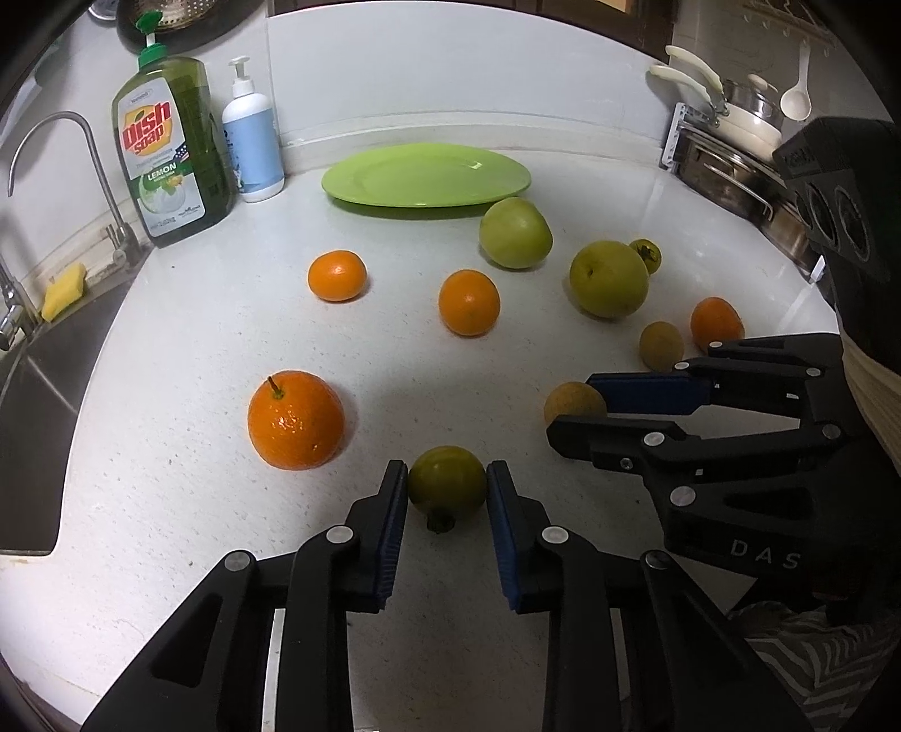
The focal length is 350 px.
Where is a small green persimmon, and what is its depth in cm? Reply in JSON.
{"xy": [446, 483], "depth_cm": 10.8}
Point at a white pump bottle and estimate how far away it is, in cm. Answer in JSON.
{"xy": [252, 138], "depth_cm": 26.1}
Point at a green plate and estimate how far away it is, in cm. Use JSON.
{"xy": [427, 174], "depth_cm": 34.1}
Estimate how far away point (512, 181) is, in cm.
31.0
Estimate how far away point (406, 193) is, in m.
0.303
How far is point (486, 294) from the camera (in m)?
0.172
